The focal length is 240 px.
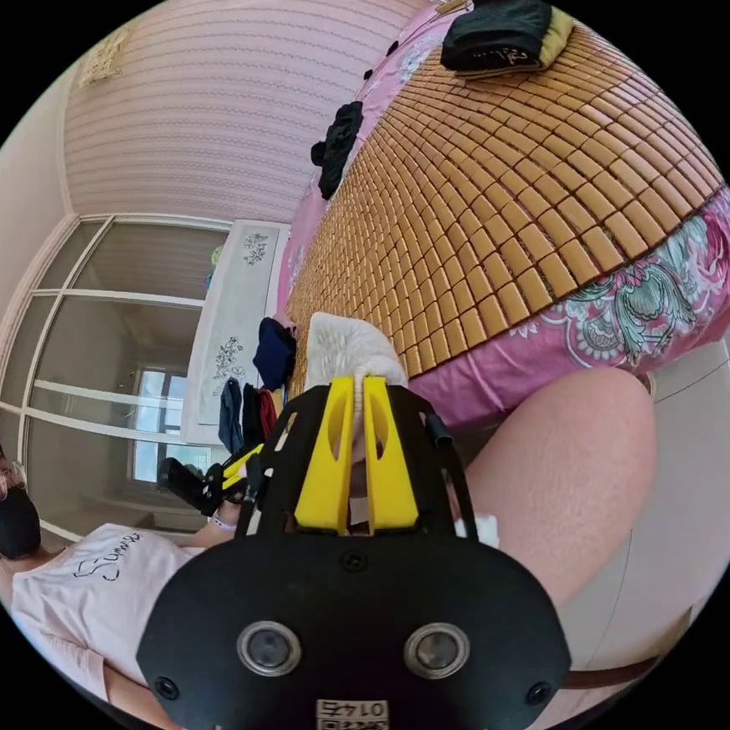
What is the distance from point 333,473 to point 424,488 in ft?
0.094

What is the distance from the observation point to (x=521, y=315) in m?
0.178

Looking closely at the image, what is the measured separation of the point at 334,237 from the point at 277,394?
0.618 meters

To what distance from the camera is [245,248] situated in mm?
1581

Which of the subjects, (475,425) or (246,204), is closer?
(475,425)

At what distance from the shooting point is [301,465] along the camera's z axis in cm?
7.0

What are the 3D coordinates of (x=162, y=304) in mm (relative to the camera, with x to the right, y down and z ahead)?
(-1416, -443, 1259)

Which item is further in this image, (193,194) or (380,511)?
(193,194)

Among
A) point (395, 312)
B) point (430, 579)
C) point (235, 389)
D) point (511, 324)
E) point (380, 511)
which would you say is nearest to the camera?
point (430, 579)

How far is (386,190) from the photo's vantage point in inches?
16.25

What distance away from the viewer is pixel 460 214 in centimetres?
24.0

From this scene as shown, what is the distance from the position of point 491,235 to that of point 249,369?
4.365ft

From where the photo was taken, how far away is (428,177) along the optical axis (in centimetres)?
29.5

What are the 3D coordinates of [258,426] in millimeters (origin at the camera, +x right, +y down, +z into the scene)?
(-407, 233, 824)

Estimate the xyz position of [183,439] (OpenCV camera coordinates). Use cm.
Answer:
(-94.6, 37.9, 97.5)

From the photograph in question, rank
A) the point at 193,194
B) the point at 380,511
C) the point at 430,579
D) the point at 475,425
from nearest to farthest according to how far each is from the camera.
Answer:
the point at 430,579, the point at 380,511, the point at 475,425, the point at 193,194

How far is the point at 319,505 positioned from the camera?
2.33 inches

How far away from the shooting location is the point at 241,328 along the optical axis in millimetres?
1338

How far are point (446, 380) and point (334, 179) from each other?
34.76 inches

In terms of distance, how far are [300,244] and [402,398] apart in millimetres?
1369

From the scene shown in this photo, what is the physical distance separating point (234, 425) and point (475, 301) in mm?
905

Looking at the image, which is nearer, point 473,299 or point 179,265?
point 473,299

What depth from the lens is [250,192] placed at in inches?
58.98
